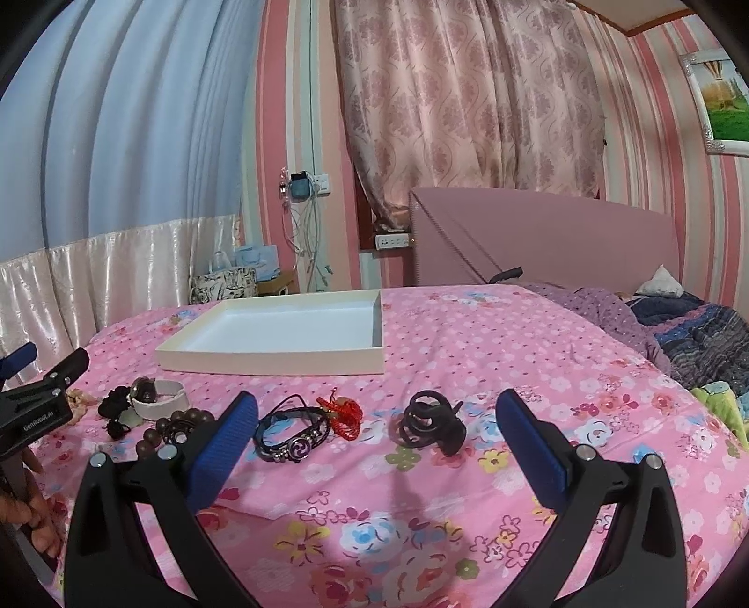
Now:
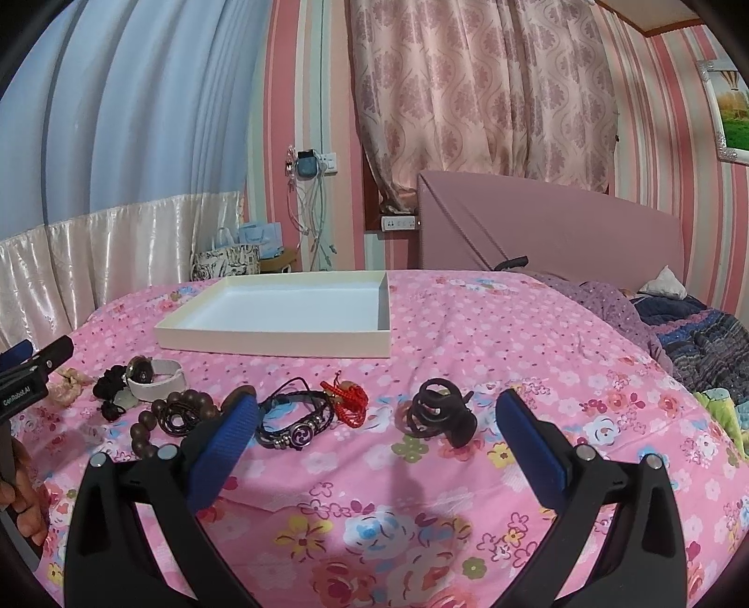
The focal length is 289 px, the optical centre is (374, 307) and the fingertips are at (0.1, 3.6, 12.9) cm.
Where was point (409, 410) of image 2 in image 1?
[401, 422]
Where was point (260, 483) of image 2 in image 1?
[261, 493]
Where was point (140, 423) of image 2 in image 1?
[145, 440]
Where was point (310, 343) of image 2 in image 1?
[306, 361]
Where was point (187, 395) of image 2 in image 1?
[190, 414]
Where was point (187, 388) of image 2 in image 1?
[189, 407]
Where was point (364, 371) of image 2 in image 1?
[359, 387]
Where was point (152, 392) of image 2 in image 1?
[156, 411]
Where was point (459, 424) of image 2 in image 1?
[450, 433]
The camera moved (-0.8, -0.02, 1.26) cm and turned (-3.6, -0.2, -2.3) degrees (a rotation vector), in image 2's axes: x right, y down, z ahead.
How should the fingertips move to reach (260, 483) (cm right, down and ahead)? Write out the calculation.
Match in image 1: (261, 493)
Lens distortion: too large to triangulate
Estimated depth ≈ 15.8 cm
Right of the camera ≈ -7.7 cm
Down from the camera ≈ 12.0 cm
From the fingertips = (right, down, depth) - fingertips = (-7.7, 12.0, 15.8) - (0.1, 3.6, 12.9) = (-7.8, 8.4, 2.9) cm
Between the fingers? no
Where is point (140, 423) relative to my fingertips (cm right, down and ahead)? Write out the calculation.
Match in image 1: (145, 440)
Lens distortion: too large to triangulate
Estimated depth ≈ 18.0 cm
Right of the camera ≈ -21.2 cm
Down from the camera ≈ 10.5 cm
From the fingertips = (right, down, depth) - fingertips = (-21.2, 10.5, 18.0) - (0.1, 3.6, 12.9) = (-21.3, 6.9, 5.1) cm
Between the fingers? no
